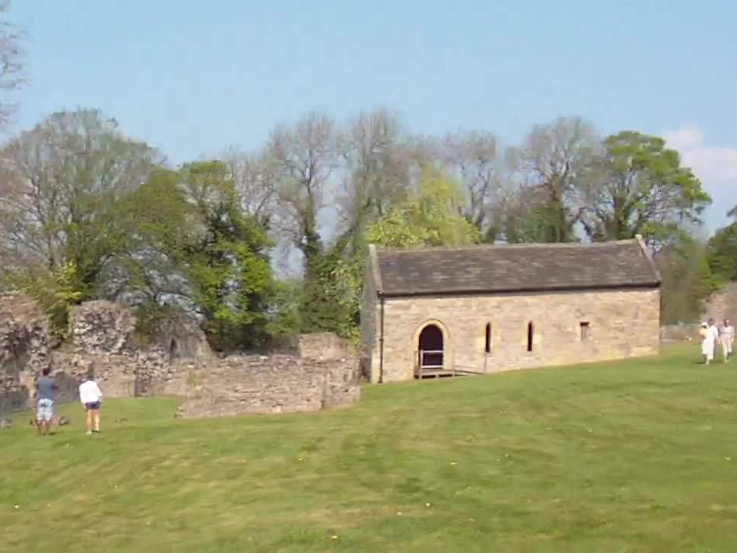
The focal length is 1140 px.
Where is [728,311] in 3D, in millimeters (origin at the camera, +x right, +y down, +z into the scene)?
(16273, 1580, 51445)

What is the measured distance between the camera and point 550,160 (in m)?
72.3

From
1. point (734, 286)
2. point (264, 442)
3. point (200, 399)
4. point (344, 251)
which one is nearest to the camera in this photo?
point (264, 442)

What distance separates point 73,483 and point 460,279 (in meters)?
24.9

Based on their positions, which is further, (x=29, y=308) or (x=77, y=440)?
(x=29, y=308)

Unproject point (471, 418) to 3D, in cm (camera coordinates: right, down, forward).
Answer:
(211, 291, 2329)

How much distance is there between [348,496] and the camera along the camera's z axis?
54.5 feet

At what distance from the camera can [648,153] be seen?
68.6 metres

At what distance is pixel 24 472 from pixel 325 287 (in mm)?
40740

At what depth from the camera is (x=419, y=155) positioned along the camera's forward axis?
6911 centimetres

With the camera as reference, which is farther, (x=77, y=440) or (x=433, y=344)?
(x=433, y=344)

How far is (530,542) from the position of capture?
13.0m

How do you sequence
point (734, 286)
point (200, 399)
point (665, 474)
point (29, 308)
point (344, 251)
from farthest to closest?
point (344, 251), point (734, 286), point (29, 308), point (200, 399), point (665, 474)

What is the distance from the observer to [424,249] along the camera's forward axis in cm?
4540

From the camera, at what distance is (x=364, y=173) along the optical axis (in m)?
66.9

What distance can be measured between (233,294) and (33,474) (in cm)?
3683

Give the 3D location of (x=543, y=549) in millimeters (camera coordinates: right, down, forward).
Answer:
(1960, 3049, 12712)

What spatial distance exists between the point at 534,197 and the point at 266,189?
18122 millimetres

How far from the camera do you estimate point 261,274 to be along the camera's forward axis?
188ft

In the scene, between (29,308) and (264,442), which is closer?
(264,442)

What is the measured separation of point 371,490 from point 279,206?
4756 cm

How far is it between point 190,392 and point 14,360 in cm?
1410

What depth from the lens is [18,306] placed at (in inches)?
1606
